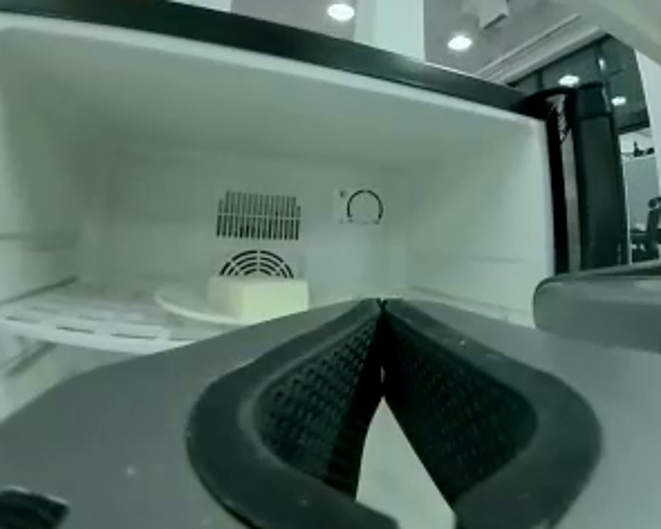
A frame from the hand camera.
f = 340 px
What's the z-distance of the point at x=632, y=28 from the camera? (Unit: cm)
216.2 cm.
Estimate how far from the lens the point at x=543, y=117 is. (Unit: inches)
10.7 in.
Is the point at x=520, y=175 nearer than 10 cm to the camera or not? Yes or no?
No.
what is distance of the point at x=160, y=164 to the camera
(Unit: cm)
35.7 cm.
